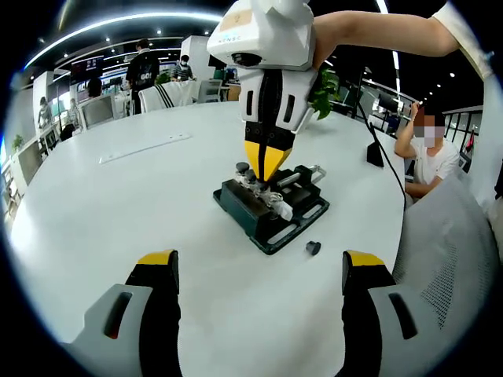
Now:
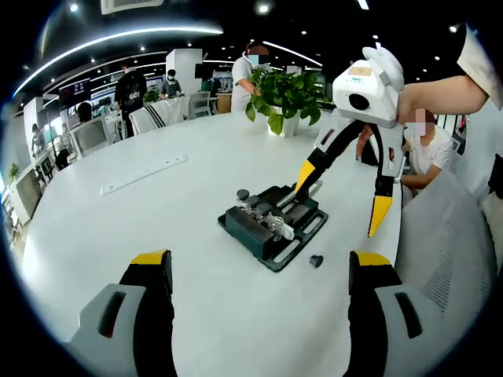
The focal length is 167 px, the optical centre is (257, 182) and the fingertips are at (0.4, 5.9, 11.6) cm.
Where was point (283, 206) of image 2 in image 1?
[283, 187]
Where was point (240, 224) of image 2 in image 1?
[236, 197]
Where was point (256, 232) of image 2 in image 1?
[252, 206]
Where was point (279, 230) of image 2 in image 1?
[276, 208]
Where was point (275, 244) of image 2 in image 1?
[271, 223]
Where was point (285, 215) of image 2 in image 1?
[284, 194]
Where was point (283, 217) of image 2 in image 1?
[282, 194]
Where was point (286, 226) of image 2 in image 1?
[284, 204]
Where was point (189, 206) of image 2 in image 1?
[186, 180]
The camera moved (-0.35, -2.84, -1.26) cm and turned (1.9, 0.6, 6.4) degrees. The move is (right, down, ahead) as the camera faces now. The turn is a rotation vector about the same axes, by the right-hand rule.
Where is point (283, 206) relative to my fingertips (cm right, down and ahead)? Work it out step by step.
Match in image 1: (283, 187)
Lens distortion: too large to triangulate
Depth: about 26.6 cm
Right of the camera = (x - centre x) * depth / focal length = (283 - 257) * 26.6 / 167 = 4.1 cm
Down from the camera = (y - centre y) * depth / focal length = (206 - 182) * 26.6 / 167 = 3.8 cm
From the fingertips = (right, down, depth) - fingertips = (4.1, 3.8, 26.6) - (0.4, 5.9, 11.6) = (3.7, -2.1, 15.0) cm
If I closed now, would that point be between the fingertips? no
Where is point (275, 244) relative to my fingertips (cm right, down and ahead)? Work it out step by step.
Match in image 1: (271, 223)
Lens distortion: too large to triangulate
Depth: about 21.4 cm
Right of the camera: about 2.4 cm
Down from the camera: about 8.4 cm
From the fingertips = (right, down, depth) - fingertips = (2.4, 8.4, 21.4) - (0.4, 5.9, 11.6) = (2.0, 2.5, 9.8) cm
If I closed now, would that point be between the fingertips? no
